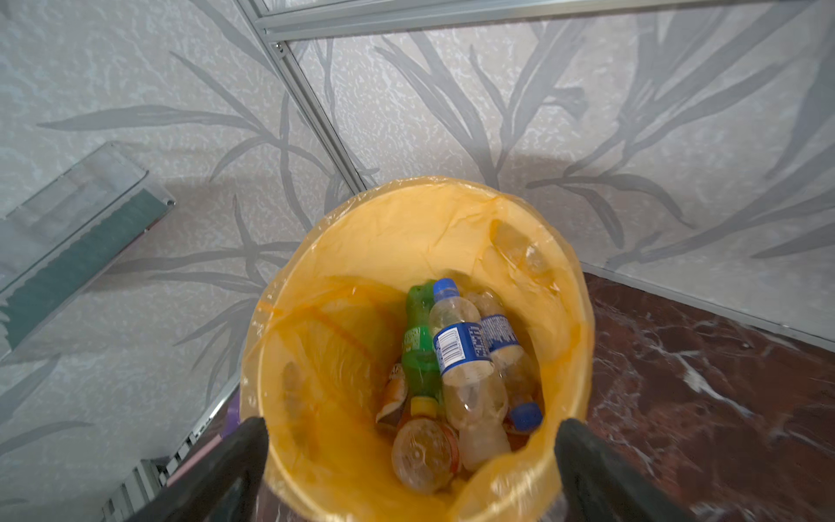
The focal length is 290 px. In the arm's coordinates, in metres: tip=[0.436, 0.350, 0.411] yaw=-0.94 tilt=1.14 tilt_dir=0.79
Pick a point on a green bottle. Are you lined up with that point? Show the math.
Green bottle: pixel (422, 370)
Spot straight below the gripper: (504, 483)
Gap right in the picture ≈ -0.067 m
Gap up in the picture ≈ 0.100 m
Picture right, in the arm's axes = (cos(yaw), sin(yaw)) = (cos(-0.94), sin(-0.94)) = (0.590, -0.808)
Picture up, in the arm's axes = (-sin(yaw), cos(yaw)) = (0.808, 0.590)
Move = gap right · picture right + gap up · picture up = -0.067 · (0.590, -0.808) + 0.100 · (0.808, 0.590) = (0.041, 0.113) m
Goal = tip + move = (0.436, 0.350) + (0.041, 0.113) = (0.477, 0.463) m
Length of the move = √(0.041² + 0.113²) = 0.120 m
Lined up (within 0.02 m)? 0.120 ≥ 0.02, so no
